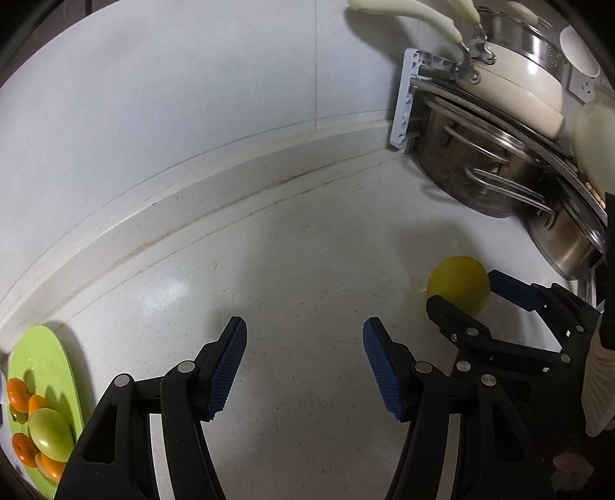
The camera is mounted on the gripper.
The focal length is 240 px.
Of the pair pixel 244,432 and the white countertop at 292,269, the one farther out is the white countertop at 292,269.
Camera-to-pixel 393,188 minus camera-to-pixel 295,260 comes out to 6.2 centimetres.
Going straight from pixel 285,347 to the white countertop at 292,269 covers 6.6 centimetres.
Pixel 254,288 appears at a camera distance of 18.6 centimetres.
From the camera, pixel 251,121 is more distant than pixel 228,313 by 3.4 centimetres.
